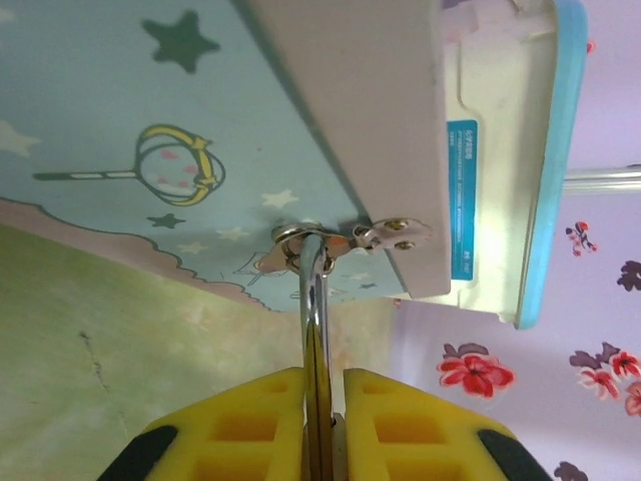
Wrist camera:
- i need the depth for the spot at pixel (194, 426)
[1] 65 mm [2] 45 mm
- 1
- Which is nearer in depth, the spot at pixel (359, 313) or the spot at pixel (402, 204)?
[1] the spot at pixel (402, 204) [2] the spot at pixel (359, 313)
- 1
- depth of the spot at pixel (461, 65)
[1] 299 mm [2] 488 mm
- 1
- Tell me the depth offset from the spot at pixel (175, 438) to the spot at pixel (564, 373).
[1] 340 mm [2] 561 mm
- 2
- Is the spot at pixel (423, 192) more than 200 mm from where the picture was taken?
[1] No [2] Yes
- 1
